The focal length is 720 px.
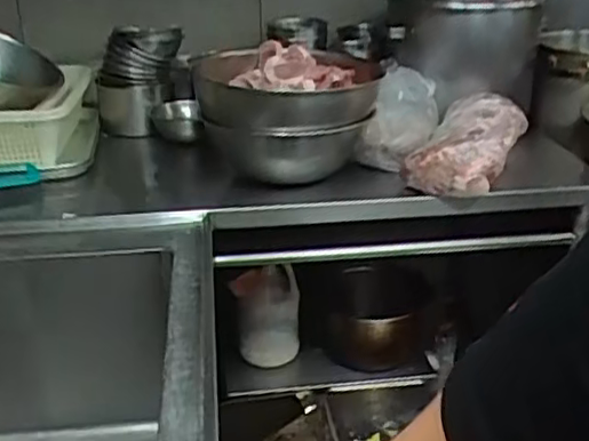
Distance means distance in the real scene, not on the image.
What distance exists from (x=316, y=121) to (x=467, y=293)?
0.814m

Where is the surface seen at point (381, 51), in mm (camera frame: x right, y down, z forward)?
(197, -383, 1641)

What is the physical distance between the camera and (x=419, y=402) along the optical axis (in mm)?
1552

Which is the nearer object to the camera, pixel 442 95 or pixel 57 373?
pixel 57 373

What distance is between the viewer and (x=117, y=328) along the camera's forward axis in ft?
4.138

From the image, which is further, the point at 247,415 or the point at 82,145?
the point at 82,145

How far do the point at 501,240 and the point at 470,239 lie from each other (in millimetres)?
67

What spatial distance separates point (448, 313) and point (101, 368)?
0.949 meters

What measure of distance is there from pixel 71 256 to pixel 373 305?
86.7 centimetres

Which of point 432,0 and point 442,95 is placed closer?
point 442,95

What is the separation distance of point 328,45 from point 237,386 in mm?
814

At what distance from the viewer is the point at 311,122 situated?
1.267 m

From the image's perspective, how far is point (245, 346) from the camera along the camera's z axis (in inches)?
65.01

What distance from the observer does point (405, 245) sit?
1377mm

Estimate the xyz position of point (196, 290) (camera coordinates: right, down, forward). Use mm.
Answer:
(-143, 102, 1048)

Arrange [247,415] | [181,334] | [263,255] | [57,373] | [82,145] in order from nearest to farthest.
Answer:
[181,334] → [57,373] → [263,255] → [247,415] → [82,145]

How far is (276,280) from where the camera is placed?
63.96 inches

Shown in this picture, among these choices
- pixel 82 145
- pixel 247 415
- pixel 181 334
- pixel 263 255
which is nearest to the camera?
pixel 181 334

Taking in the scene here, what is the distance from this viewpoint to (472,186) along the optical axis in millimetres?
1327

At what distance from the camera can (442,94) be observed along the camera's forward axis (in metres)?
1.508

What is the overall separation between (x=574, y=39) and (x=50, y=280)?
1.377m

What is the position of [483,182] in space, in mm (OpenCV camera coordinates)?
(343, -70, 1320)

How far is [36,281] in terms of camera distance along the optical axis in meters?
1.165
